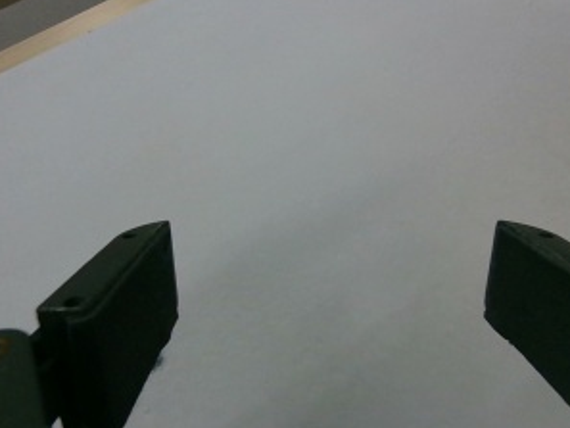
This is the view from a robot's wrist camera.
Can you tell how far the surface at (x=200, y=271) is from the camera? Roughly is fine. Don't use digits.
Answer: nineteen centimetres
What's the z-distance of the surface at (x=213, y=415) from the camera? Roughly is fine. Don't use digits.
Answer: sixteen centimetres
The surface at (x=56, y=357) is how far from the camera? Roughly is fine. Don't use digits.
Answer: seven centimetres
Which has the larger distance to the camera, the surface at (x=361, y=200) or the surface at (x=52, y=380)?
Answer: the surface at (x=361, y=200)
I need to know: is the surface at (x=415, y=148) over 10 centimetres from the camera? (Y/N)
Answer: Y
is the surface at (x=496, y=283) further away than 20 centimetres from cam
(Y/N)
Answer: N
